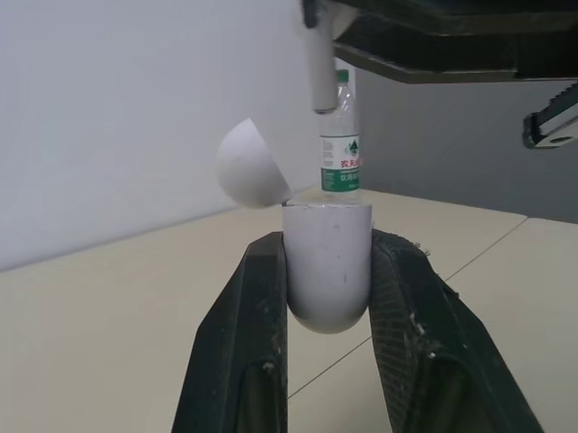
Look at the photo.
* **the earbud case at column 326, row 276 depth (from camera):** 8 cm
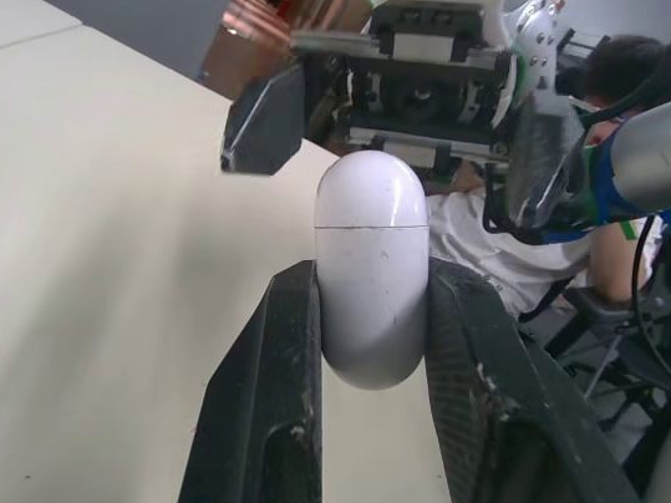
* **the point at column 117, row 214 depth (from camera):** 30 cm
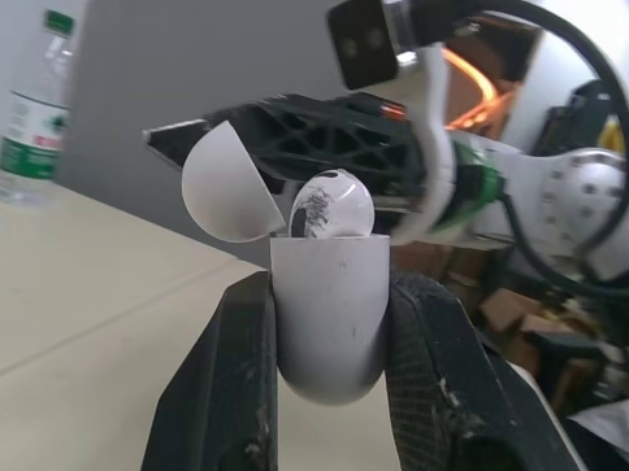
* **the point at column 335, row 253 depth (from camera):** 8 cm
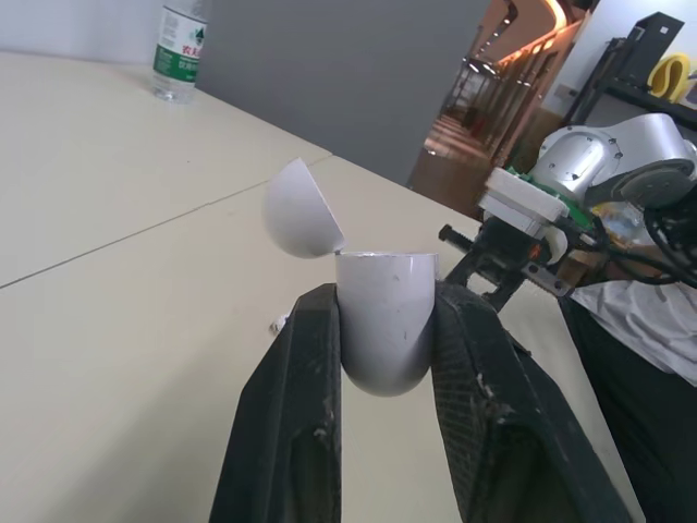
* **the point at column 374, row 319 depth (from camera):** 8 cm
